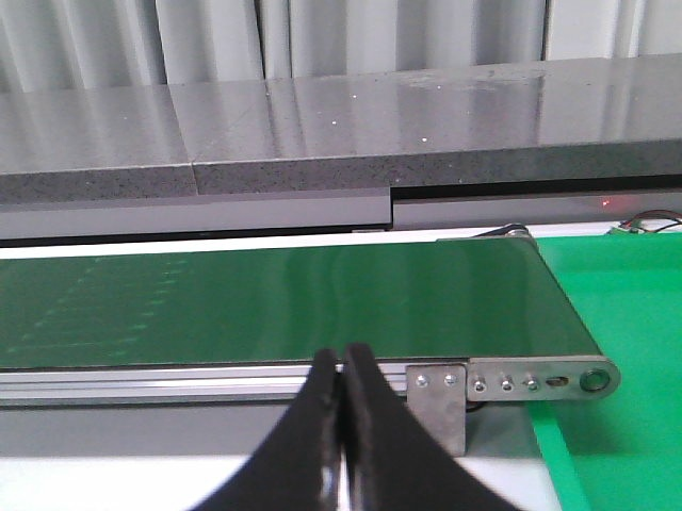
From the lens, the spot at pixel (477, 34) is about 100.2 centimeters away.
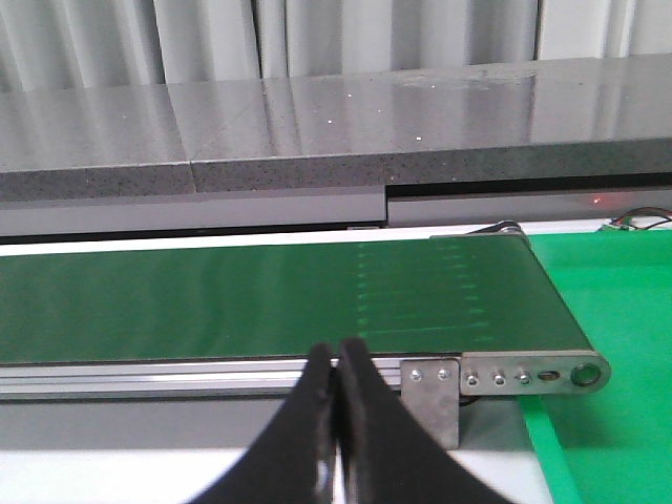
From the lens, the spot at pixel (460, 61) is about 100.9 centimeters away.
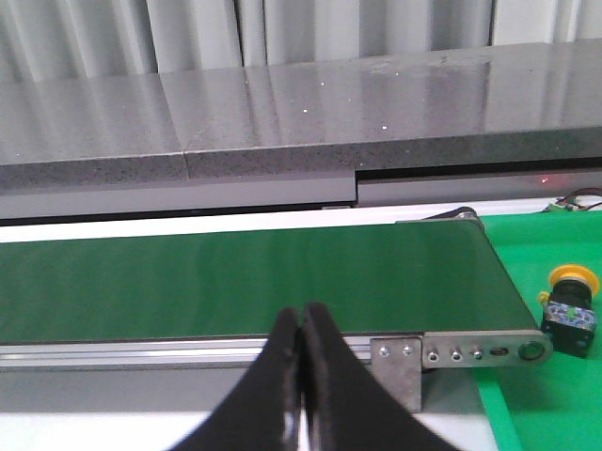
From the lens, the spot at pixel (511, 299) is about 32.8 centimeters away.
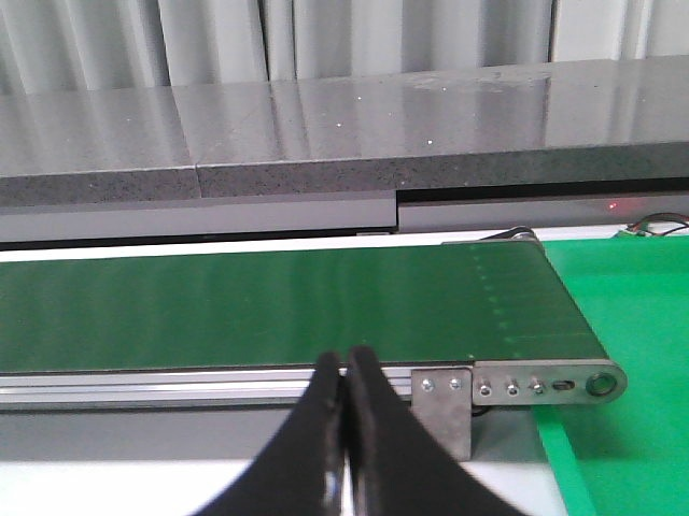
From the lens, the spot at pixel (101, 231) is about 62.7 centimeters away.
